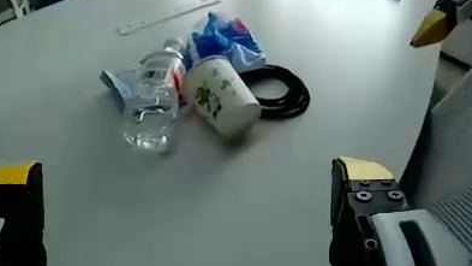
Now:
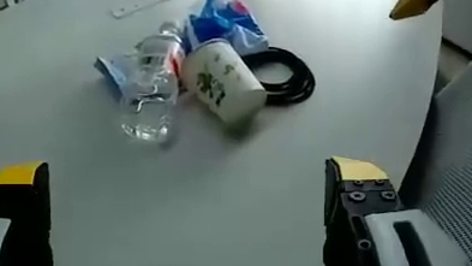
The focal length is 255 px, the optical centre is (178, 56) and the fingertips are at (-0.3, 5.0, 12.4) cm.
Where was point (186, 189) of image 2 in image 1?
[183, 196]
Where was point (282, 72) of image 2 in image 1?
[279, 88]
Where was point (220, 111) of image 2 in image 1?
[217, 123]
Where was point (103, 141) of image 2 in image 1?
[106, 151]
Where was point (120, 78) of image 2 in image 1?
[125, 91]
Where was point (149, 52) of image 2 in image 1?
[152, 67]
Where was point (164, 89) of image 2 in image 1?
[165, 102]
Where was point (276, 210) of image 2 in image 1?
[269, 217]
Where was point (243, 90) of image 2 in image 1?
[238, 104]
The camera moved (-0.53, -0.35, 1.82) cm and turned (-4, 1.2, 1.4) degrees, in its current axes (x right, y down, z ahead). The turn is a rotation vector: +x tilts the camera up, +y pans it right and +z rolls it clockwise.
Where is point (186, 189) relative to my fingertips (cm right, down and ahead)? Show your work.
Same point in image 1: (183, 196)
Lens distortion: too large to triangulate
Depth by eye ≈ 21.3 cm
Right of the camera ≈ 0.7 cm
Down from the camera ≈ 12.2 cm
Offset = (right, down, depth) - fingertips = (0.7, 12.2, 21.3) - (-0.3, 5.0, 12.4) = (1.0, 7.2, 8.9) cm
Would closing now pinch that exact spot? no
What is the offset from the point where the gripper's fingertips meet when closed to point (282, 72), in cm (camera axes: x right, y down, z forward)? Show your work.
Same point in image 1: (279, 88)
Lens distortion: small
Without the rotation = (279, 88) rotated by (4, -1.2, -1.4) degrees = (273, 67)
Parallax in x = 273 - 282 = -9 px, too small to triangulate
Depth by eye ≈ 32.4 cm
Right of the camera ≈ 14.1 cm
Down from the camera ≈ 2.1 cm
Offset = (right, down, depth) - fingertips = (14.1, 2.1, 32.4) - (-0.3, 5.0, 12.4) = (14.4, -2.9, 20.0) cm
Would closing now pinch that exact spot? no
